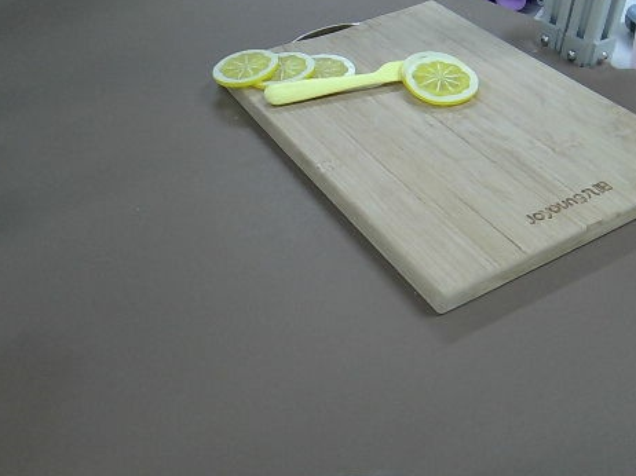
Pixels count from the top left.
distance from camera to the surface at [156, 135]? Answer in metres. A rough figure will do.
0.52 m
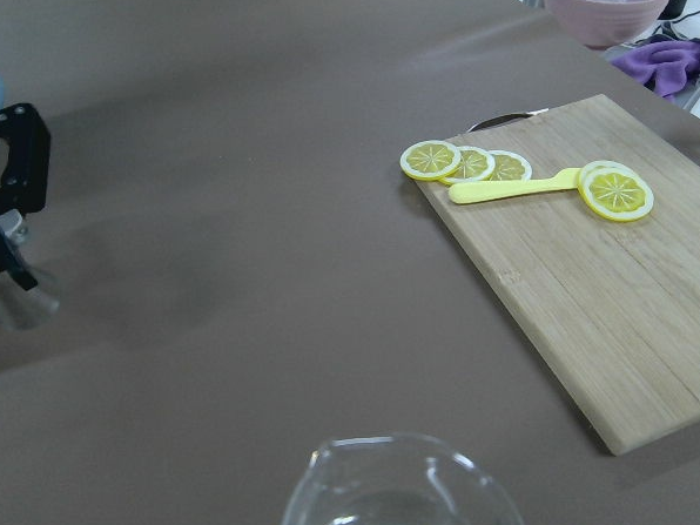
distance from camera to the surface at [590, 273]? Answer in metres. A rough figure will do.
0.42 m
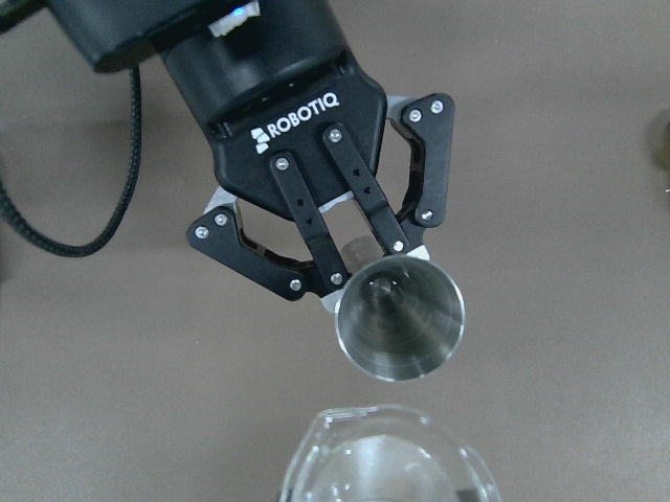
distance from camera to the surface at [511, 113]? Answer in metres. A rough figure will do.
0.41 m
